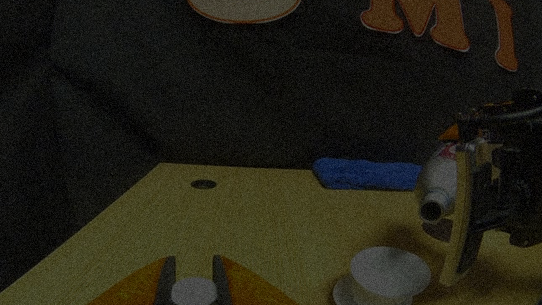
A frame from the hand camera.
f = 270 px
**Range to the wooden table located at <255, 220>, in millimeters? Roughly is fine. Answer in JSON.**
{"answer_mm": 406}

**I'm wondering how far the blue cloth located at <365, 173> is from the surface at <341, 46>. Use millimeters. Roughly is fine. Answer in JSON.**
{"answer_mm": 321}

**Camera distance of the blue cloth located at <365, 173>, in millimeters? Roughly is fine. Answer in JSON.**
{"answer_mm": 581}

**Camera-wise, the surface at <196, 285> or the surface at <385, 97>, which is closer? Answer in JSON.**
{"answer": "surface at <196, 285>"}

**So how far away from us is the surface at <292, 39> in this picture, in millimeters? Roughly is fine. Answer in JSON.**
{"answer_mm": 549}

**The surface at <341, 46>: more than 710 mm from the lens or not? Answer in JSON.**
{"answer": false}

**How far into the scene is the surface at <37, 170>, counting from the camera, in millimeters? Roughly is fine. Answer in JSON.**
{"answer_mm": 406}

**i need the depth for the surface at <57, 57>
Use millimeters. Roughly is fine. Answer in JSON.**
{"answer_mm": 429}

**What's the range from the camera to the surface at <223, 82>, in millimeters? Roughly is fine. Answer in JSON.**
{"answer_mm": 575}

